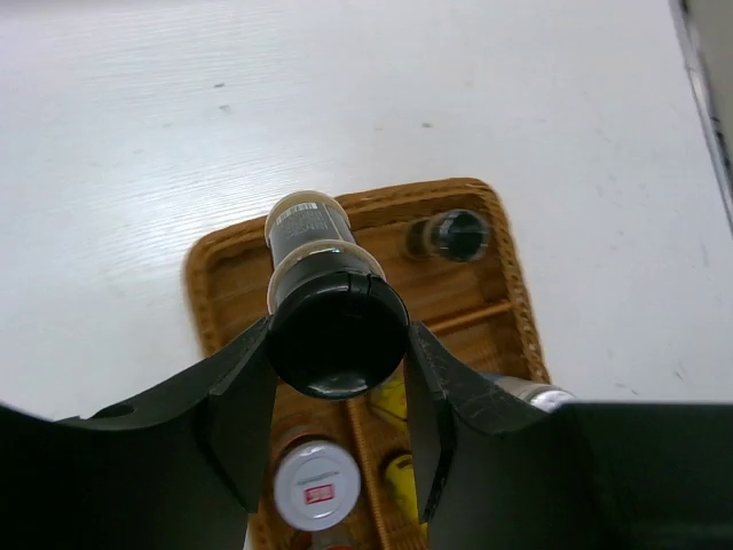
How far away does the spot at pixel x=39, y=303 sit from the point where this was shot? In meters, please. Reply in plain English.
In this image, the depth of the spot at pixel x=39, y=303 is roughly 0.374 m.
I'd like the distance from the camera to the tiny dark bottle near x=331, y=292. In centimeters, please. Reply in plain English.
The tiny dark bottle near x=331, y=292 sits 12.1 cm from the camera.
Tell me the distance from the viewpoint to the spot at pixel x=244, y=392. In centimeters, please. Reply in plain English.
Looking through the camera, the spot at pixel x=244, y=392 is about 10.4 cm away.
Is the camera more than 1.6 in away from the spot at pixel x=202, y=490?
yes
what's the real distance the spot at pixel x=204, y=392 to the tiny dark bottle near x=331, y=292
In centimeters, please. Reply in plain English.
In the real scene, the spot at pixel x=204, y=392 and the tiny dark bottle near x=331, y=292 are separated by 4.6 cm, point to point.
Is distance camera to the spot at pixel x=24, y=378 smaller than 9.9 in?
no
